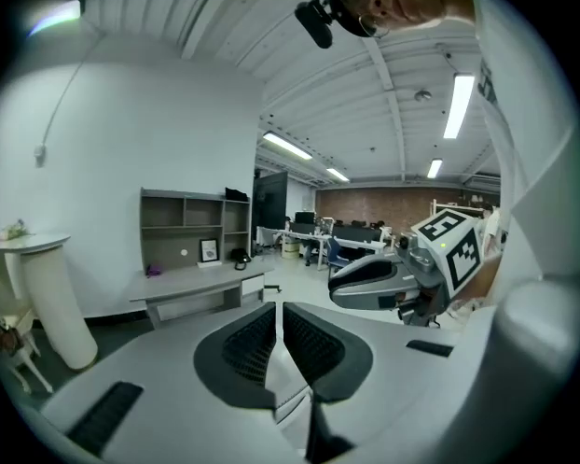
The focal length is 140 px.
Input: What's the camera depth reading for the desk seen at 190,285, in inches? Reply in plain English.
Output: Approximately 28.9 in.
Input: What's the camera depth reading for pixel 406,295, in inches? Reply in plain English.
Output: Approximately 4.6 in.
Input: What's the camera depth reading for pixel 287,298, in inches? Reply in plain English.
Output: Approximately 76.2 in.
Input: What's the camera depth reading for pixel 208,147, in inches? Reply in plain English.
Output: Approximately 40.2 in.
